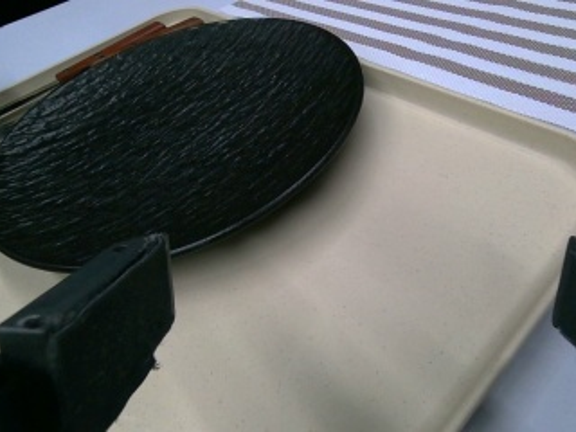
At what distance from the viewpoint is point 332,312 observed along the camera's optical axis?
0.145m

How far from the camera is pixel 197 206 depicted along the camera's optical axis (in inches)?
7.16

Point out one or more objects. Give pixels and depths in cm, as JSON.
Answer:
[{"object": "striped placemat", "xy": [526, 54], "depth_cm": 22.2}, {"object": "beige tray", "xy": [447, 224], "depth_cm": 15.6}, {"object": "round black textured plate", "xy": [166, 135], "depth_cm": 22.6}]

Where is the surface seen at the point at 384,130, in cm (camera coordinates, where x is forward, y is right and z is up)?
(20.3, 5.1, 4.5)

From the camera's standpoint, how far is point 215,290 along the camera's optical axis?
0.542 feet

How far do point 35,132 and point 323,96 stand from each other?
174mm

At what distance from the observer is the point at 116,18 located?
413 millimetres

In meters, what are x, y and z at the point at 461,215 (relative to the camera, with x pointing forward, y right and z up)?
(0.157, 0.073, 0.000)

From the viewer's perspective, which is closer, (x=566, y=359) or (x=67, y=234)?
(x=566, y=359)

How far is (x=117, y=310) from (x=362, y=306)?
95mm

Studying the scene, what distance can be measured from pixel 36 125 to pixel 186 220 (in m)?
0.142

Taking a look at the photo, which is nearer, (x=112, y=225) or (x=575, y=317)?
(x=575, y=317)

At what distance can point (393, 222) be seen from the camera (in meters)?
0.164

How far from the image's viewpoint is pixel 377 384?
0.125m

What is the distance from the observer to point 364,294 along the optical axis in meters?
0.146

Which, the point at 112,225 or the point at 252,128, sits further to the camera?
the point at 252,128

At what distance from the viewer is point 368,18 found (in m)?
0.294

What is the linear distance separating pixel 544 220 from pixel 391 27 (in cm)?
19.2
